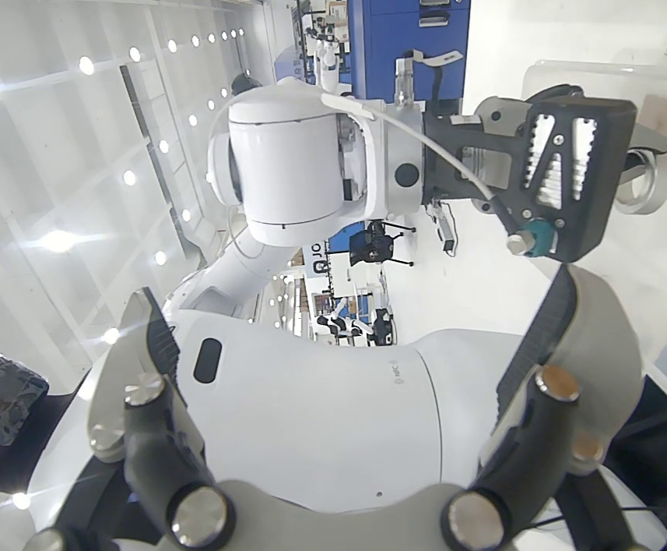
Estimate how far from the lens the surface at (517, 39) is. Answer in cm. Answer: 53.0 centimeters
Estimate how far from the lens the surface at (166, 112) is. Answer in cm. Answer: 602.0 centimeters
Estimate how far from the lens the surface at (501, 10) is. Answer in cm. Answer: 56.1 centimeters
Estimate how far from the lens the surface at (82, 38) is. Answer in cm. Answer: 438.2 centimeters
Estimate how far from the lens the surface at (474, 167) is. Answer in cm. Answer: 22.4 centimeters
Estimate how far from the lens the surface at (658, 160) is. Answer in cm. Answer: 23.5 centimeters
